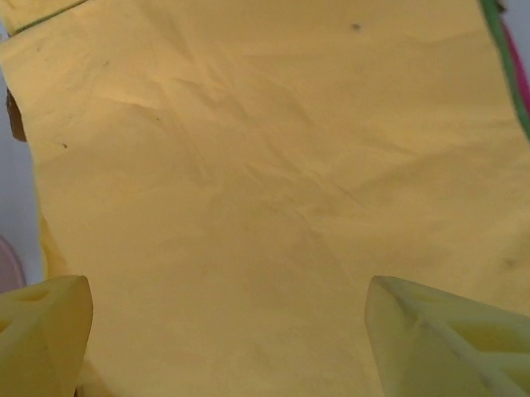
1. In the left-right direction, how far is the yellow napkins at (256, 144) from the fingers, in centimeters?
It's 1 cm to the right.
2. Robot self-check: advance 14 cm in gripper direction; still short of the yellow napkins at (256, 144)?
no
